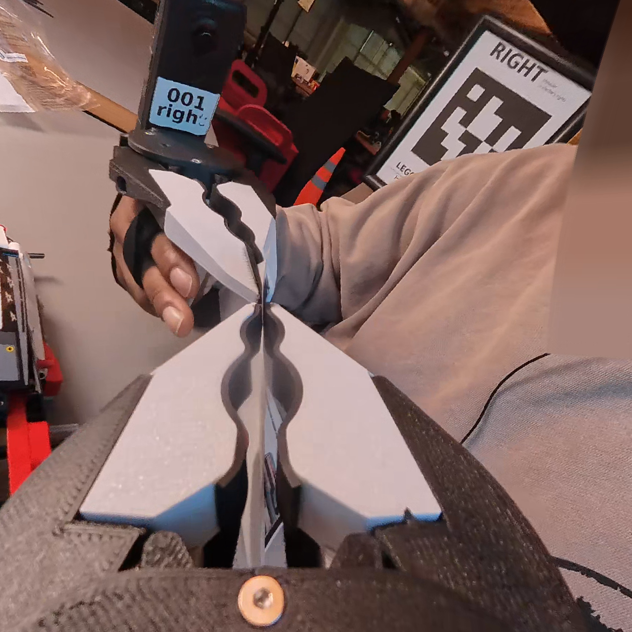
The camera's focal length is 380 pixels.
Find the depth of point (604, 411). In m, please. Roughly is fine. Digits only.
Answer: 0.23
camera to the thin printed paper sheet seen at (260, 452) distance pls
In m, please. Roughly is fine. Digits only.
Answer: 0.21
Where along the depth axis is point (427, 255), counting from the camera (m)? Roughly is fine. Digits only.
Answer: 0.36
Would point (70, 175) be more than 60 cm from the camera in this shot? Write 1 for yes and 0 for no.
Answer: 0
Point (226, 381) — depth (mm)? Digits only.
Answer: 91
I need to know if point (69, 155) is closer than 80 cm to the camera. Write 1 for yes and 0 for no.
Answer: 1
